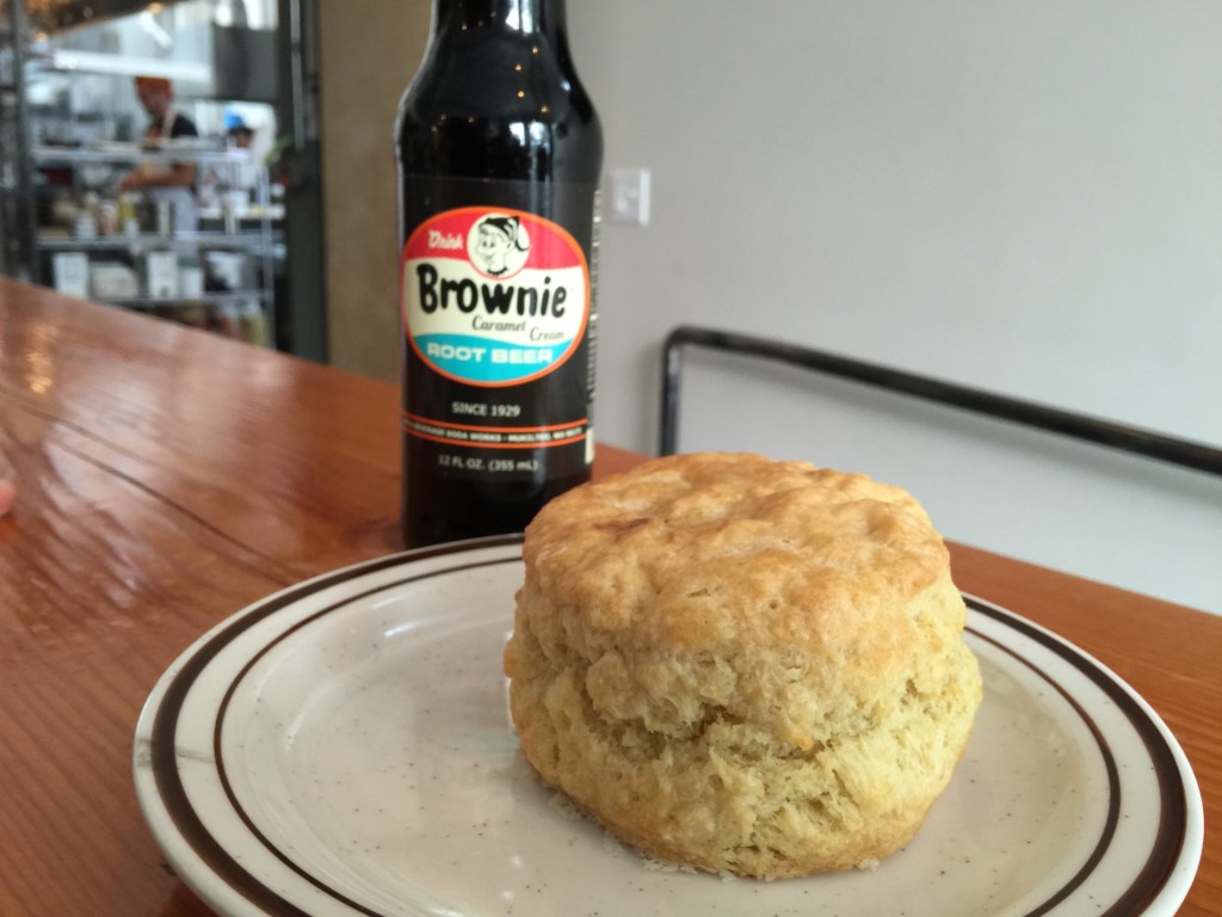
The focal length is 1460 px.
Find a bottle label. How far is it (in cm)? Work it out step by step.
Pixel: (498, 330)
Edges: (495, 182), (503, 481)
Size in the image = √((503 - 495)² + (481 - 182)²) = 299 px
Actual size ≈ 8.0 cm
Depth = focal length × actual size / size in the image = 1460 × 8.0 / 299 = 39.1 cm
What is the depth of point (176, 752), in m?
0.286
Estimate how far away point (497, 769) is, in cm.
31.6
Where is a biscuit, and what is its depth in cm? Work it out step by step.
Pixel: (744, 663)
Edges: (519, 597), (970, 728)
Size in the image = √((970 - 519)² + (728 - 597)²) = 470 px
Actual size ≈ 9.5 cm
Depth = focal length × actual size / size in the image = 1460 × 9.5 / 470 = 29.5 cm
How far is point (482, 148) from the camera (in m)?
0.384
